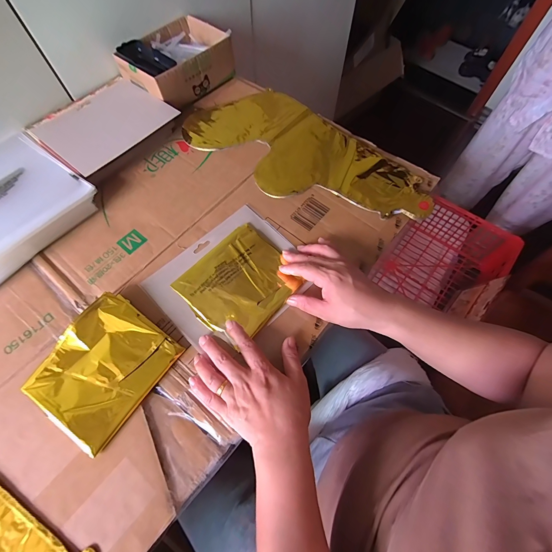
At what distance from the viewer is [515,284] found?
0.82m

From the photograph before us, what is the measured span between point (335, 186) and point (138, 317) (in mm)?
357

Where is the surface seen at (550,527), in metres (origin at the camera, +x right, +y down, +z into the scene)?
(0.159, 0.146, 0.168)

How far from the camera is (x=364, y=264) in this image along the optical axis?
1.356 feet

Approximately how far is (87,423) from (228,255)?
25.7cm

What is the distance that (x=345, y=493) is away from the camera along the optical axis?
331 mm

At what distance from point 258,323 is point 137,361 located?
15.2cm

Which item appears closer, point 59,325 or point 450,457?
point 450,457

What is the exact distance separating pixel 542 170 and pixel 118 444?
44.25 inches

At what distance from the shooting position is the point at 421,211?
45.1cm

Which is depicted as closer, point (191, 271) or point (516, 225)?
point (191, 271)

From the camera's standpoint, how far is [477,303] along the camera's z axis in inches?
26.68

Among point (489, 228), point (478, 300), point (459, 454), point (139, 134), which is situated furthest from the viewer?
point (489, 228)

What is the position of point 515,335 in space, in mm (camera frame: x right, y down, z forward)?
(288, 71, 348)

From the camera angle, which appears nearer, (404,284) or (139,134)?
(139,134)

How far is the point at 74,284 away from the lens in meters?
0.41

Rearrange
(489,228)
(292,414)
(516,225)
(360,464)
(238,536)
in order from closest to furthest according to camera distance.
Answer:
1. (292,414)
2. (360,464)
3. (238,536)
4. (489,228)
5. (516,225)

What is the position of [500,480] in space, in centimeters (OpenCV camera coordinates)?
(14.8, 13.5, 19.2)

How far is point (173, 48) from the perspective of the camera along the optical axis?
58.6 cm

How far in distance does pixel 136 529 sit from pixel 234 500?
0.21 metres

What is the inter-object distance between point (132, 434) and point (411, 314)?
1.141 feet

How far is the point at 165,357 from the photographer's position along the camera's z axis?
14.00 inches

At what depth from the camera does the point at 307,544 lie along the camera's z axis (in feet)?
0.78
